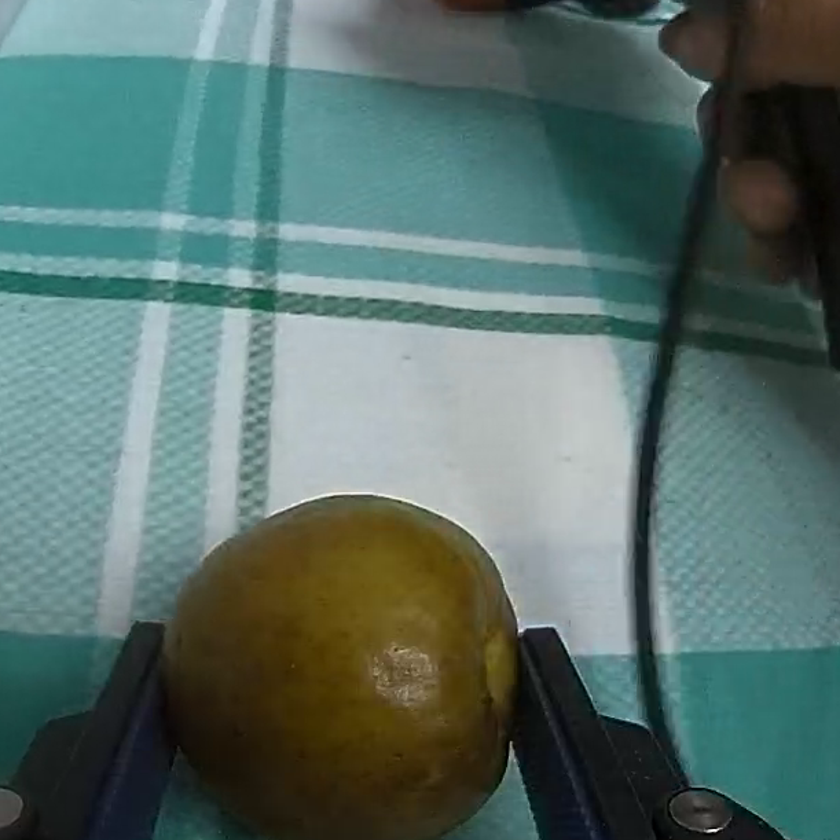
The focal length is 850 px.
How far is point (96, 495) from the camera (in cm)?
15.0
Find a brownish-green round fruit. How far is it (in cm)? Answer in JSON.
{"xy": [347, 645], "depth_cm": 8.9}
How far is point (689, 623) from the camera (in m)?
0.150
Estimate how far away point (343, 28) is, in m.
0.257
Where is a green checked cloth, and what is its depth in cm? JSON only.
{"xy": [255, 228], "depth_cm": 19.5}
